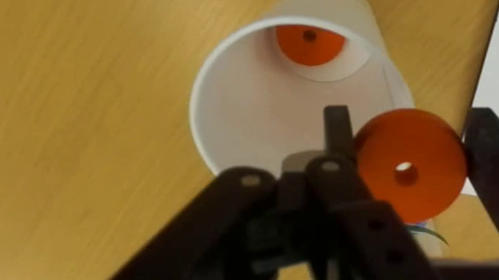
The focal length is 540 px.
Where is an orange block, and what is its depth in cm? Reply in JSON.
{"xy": [427, 195], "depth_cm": 16.4}
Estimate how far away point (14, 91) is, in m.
0.34
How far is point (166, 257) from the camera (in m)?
0.09
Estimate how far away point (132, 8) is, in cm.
31.0
